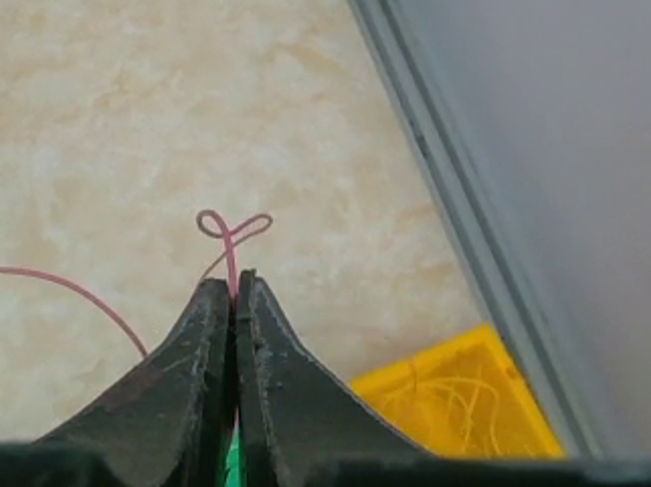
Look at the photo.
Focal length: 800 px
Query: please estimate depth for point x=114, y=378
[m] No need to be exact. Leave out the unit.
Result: 0.55
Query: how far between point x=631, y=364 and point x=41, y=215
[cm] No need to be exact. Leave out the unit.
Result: 45
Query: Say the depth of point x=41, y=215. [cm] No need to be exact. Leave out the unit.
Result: 58
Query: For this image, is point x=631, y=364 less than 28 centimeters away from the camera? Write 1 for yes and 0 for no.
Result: 0
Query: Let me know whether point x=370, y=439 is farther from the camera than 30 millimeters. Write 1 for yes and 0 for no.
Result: 1
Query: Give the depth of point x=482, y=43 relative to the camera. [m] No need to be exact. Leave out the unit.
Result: 0.68
